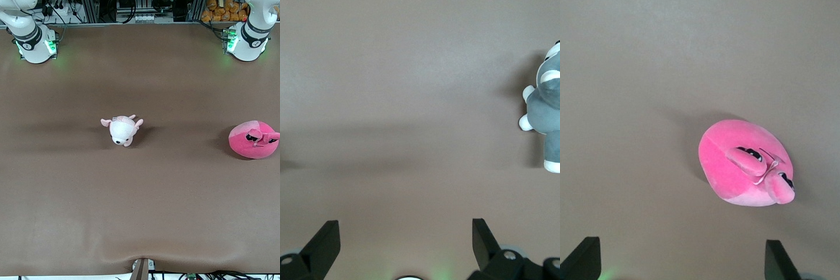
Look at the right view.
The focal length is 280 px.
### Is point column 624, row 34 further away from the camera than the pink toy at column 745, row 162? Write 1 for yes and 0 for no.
1

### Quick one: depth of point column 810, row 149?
57.1 cm

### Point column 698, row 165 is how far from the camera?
60.7 cm

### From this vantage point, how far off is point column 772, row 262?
13.2 cm

